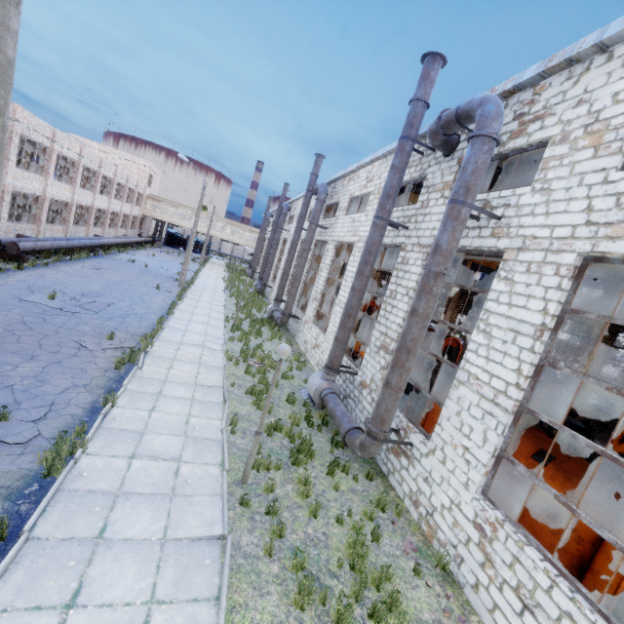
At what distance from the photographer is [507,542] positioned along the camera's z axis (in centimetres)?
570

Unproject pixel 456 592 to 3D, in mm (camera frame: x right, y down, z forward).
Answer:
(2877, 5570, 6199)

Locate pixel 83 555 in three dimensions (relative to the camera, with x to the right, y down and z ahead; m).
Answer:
(-3.56, 3.79, 4.86)

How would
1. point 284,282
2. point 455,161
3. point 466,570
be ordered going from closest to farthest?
1. point 466,570
2. point 455,161
3. point 284,282

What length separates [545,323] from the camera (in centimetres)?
601

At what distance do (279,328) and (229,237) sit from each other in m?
37.4

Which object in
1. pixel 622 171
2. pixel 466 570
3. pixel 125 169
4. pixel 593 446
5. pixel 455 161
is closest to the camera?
pixel 593 446

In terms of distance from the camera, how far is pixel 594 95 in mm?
6184

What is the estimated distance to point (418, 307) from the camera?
307 inches

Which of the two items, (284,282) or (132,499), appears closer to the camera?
(132,499)

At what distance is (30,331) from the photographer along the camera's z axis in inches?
442

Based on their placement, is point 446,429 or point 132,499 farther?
point 446,429

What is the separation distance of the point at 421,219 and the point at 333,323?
22.3ft

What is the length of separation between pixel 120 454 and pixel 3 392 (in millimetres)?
3713

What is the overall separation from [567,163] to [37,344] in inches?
614

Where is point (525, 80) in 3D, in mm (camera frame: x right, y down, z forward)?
(5161, -5610, 7559)

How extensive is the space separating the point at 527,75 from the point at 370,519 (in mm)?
11213

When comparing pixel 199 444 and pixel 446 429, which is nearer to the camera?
pixel 446 429

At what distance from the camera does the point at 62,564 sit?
4660 millimetres

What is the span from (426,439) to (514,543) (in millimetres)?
2875

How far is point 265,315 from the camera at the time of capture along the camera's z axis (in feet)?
84.3

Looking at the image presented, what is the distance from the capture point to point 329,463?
29.5 ft

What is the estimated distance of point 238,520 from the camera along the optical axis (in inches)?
248
